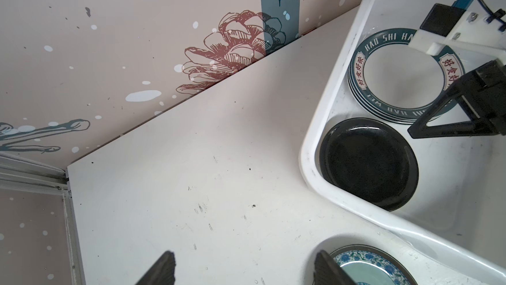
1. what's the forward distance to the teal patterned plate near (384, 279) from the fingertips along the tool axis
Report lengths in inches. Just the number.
4.5
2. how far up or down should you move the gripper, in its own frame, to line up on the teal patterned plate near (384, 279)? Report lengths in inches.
down 8.0
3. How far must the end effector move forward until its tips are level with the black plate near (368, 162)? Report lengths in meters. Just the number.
0.219
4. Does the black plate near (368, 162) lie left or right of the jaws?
right
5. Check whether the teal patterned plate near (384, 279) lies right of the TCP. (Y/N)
Y
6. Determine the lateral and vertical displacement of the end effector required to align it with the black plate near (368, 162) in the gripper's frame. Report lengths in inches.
right 8.5, down 3.1
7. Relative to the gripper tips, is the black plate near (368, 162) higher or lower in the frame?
higher
